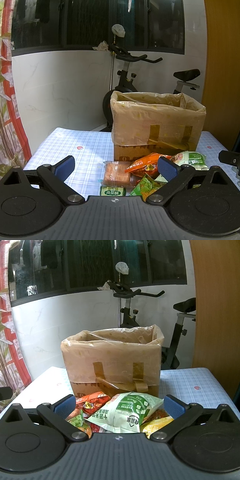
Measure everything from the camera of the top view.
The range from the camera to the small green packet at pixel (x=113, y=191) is 36 cm.
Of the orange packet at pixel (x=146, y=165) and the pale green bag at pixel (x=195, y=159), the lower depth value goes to the pale green bag.
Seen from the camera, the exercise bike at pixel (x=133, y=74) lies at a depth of 132 cm.
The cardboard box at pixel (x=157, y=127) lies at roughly 40 cm from the camera.
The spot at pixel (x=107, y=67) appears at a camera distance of 169 cm.
